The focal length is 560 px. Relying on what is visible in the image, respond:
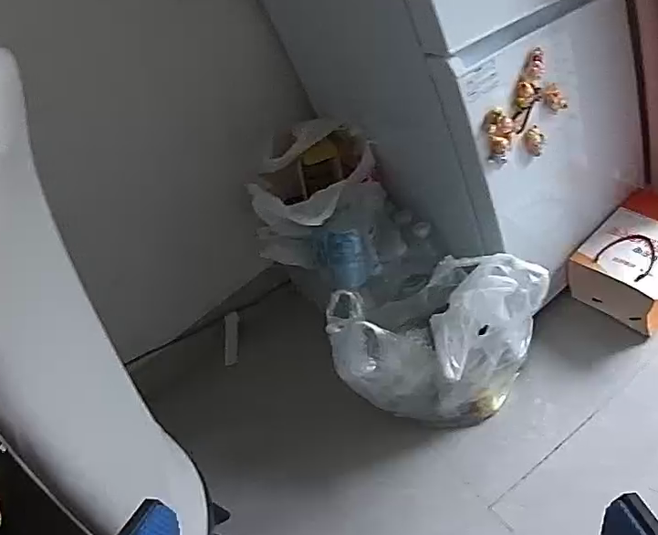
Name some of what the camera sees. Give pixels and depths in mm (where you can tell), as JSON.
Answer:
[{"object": "orange-and-white box", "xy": [644, 257], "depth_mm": 921}, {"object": "grey chair", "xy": [41, 302], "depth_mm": 383}, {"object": "tied clear plastic bag", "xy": [433, 338]}]

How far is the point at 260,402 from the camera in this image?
3.873ft

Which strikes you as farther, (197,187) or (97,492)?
(197,187)

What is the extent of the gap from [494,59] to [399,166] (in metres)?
0.329

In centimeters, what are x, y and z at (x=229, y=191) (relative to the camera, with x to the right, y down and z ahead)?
(-22.5, -17.4, 124.9)

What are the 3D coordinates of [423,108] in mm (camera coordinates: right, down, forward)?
(141, -251, 844)

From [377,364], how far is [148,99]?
698mm

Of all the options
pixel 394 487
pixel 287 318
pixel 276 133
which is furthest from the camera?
pixel 287 318

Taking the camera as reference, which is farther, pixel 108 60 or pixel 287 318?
pixel 287 318

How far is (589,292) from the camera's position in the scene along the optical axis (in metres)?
0.998

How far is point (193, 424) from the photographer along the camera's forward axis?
120.7 centimetres

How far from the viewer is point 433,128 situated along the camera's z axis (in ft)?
2.799

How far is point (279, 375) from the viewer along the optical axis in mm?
1214

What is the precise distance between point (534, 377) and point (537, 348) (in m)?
0.069

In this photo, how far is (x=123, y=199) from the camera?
1138 mm

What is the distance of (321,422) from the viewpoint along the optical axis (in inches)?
42.34

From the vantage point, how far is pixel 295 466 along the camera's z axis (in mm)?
1021

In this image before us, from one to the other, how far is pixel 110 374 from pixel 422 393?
0.585 metres
